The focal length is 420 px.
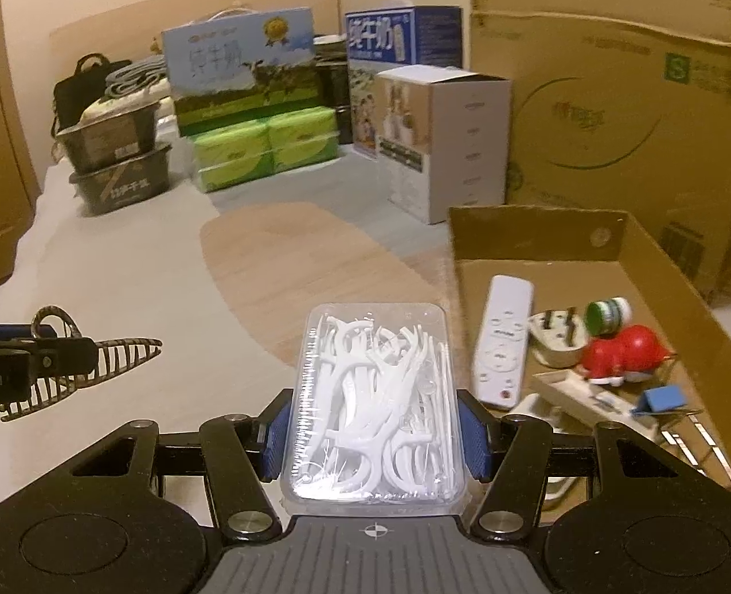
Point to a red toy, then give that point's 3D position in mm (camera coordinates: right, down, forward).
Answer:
(626, 352), at (196, 42, 278)

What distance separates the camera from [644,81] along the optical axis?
32.3 centimetres

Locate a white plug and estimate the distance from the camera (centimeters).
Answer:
(557, 338), 32.0 centimeters

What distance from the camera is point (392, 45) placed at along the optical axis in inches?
22.87

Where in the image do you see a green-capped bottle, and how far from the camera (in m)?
(609,313), 0.327 m

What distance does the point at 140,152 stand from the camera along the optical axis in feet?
2.190

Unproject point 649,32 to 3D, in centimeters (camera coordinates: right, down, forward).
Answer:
(27.6, -26.0, 29.0)

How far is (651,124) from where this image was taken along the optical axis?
1.108ft

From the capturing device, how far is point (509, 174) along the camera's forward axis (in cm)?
55.3

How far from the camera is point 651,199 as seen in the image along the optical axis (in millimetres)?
374

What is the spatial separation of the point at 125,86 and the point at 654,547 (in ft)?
4.877

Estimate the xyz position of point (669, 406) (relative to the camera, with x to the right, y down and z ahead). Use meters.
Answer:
(0.217, 0.079, 0.243)

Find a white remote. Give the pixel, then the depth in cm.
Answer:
(503, 344), 32.6 cm

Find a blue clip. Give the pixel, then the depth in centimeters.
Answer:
(663,399), 24.6 centimeters

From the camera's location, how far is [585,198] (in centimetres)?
45.4

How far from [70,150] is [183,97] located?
0.232 meters

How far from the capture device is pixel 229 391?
0.326 m

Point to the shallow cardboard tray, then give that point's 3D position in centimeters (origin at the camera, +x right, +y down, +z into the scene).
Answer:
[720, 335], at (27.2, 3.0, 24.4)

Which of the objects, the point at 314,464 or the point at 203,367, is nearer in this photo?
the point at 314,464

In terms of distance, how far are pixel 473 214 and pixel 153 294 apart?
0.362 metres

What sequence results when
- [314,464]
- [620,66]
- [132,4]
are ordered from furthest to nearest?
[132,4] → [620,66] → [314,464]

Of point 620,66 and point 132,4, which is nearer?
point 620,66

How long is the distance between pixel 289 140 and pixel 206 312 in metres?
0.415
